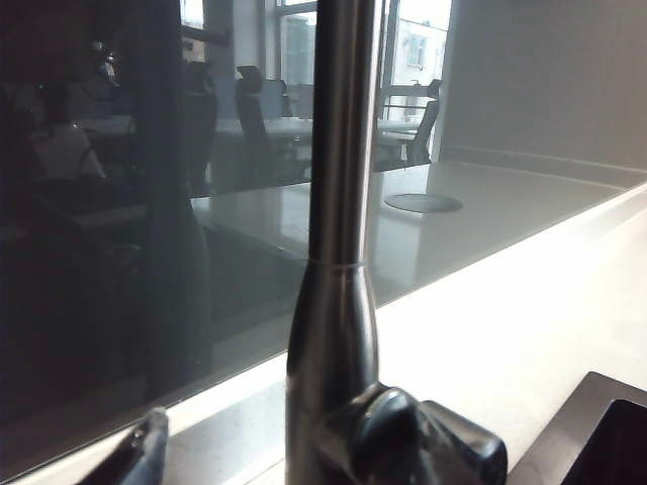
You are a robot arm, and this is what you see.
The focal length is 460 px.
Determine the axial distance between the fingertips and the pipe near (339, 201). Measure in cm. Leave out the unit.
9.5
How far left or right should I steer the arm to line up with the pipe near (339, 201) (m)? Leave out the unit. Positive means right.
0.011
